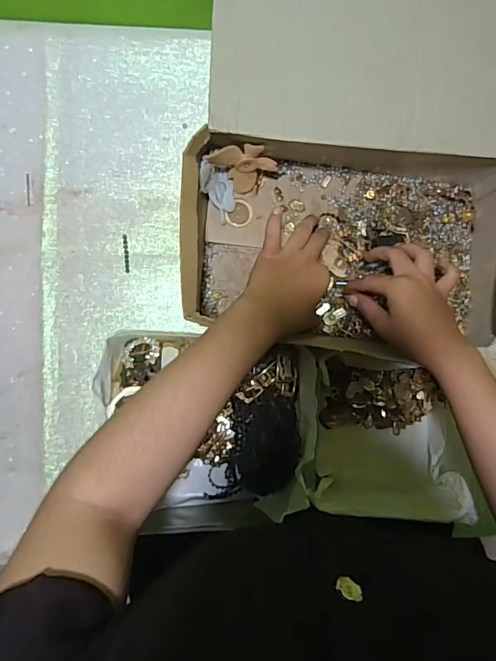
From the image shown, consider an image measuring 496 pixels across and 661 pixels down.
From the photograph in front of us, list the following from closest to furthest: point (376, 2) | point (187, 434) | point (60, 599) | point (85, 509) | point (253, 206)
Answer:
point (60, 599), point (85, 509), point (187, 434), point (376, 2), point (253, 206)

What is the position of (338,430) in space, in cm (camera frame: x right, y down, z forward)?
(10.6, 11.4, 52.3)

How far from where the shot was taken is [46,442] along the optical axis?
0.513 metres

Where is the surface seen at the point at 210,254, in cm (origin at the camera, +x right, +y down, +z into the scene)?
(-4.1, -8.7, 51.3)

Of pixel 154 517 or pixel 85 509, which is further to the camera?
pixel 154 517

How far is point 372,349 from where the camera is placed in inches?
16.64

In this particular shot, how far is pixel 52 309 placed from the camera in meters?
0.516

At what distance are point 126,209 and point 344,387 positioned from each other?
1.032ft

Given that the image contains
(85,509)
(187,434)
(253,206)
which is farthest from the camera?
(253,206)

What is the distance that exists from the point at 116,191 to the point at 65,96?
124 millimetres

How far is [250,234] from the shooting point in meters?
0.514

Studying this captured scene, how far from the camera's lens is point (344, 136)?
418 millimetres

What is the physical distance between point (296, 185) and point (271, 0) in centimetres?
18.2

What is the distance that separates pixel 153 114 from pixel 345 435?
1.434 ft

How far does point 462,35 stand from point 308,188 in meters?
0.213

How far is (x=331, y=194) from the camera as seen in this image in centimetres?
51.7

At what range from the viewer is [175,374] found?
36.2cm

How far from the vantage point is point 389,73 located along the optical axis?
16.21 inches

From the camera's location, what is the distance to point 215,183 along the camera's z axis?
48.9 cm

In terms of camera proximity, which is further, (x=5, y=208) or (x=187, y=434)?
(x=5, y=208)

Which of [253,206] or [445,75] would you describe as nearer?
[445,75]

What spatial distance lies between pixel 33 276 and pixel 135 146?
0.613 ft

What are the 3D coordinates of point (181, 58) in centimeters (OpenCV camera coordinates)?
(-7.7, -32.0, 51.9)
